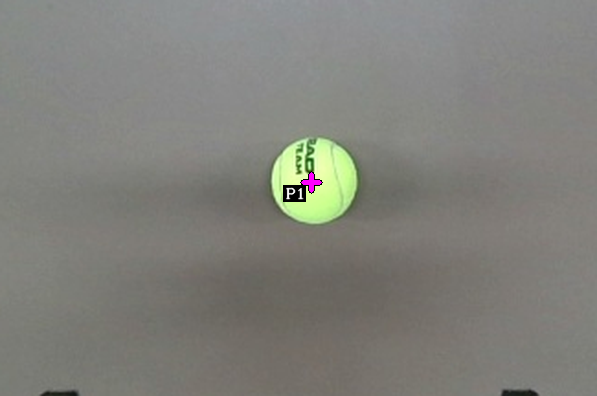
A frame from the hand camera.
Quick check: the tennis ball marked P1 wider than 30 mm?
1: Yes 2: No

1

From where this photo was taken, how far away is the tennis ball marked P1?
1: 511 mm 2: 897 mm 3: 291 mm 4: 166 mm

1

